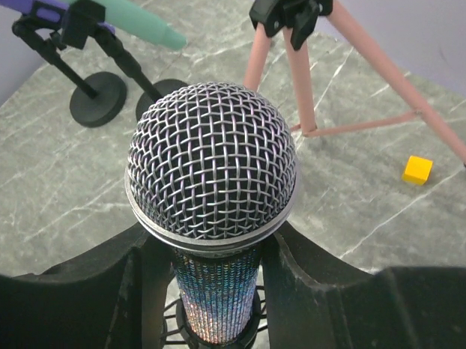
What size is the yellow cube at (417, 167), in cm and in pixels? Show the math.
True span ≈ 3.2 cm
Endpoints: (413, 183), (421, 158)
Span in pixels = √((421 − 413)² + (183 − 158)²) = 26 px
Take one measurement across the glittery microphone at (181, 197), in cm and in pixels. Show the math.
True span ≈ 4.5 cm
Endpoints: (125, 177), (273, 232)
Span in pixels = √((273 − 125)² + (232 − 177)²) = 158 px
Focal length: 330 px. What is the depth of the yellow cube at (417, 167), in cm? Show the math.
Depth = focal length × true span / span in pixels = 330 × 3.2 / 26 = 40.6 cm
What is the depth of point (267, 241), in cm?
10.3
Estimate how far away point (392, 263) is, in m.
0.383
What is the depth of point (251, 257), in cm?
10.8
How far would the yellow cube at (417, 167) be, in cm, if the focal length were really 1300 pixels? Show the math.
Depth = focal length × true span / span in pixels = 1300 × 3.2 / 26 = 160.0 cm
